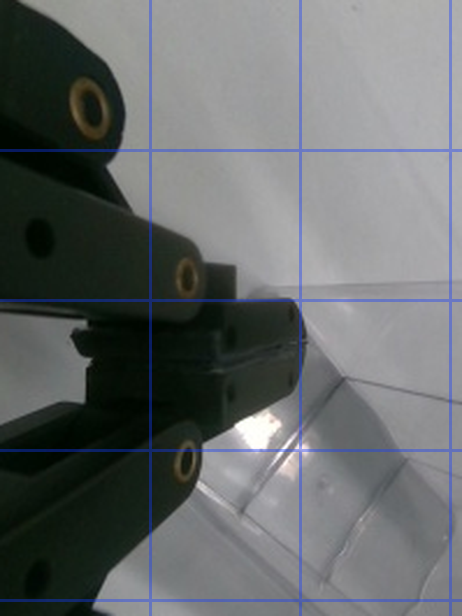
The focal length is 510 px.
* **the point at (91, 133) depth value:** 6cm
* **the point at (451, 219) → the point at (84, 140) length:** 16cm
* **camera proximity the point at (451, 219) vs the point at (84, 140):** the point at (84, 140)
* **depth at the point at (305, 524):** 16cm
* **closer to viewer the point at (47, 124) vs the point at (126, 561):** the point at (47, 124)
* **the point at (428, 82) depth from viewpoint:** 18cm
